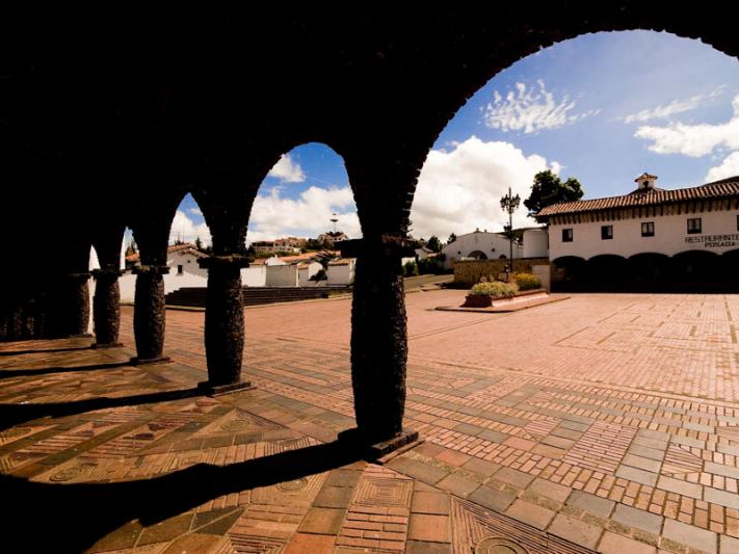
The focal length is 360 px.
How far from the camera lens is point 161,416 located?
4.99 m

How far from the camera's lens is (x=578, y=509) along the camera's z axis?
2.71 metres

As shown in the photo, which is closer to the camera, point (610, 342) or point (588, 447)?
point (588, 447)

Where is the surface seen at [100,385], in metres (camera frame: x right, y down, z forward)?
(-4.79, 1.94, 6.59)

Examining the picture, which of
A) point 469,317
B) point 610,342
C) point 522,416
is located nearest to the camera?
point 522,416

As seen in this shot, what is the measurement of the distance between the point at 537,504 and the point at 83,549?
3.30 metres

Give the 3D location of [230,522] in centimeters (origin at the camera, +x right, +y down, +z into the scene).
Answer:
(-105, 186, 275)

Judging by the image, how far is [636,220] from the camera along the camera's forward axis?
26.6 m

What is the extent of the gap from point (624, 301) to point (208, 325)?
20353mm

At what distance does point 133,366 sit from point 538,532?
27.2 feet

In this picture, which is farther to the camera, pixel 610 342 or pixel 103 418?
pixel 610 342

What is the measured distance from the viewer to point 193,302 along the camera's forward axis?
80.7 feet

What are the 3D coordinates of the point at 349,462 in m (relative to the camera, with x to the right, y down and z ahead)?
(-0.19, 1.84, 3.57)

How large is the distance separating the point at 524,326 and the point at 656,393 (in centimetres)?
646

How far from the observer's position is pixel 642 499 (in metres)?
2.80

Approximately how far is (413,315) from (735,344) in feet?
33.2

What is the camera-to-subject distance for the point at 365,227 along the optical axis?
3850 millimetres

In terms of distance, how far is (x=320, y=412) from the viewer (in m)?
4.96

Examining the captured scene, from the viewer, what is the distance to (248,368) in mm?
7479

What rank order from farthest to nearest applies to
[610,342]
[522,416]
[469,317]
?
[469,317], [610,342], [522,416]

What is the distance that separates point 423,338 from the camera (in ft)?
33.5

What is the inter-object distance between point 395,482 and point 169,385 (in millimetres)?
4948

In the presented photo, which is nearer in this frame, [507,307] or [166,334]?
[166,334]
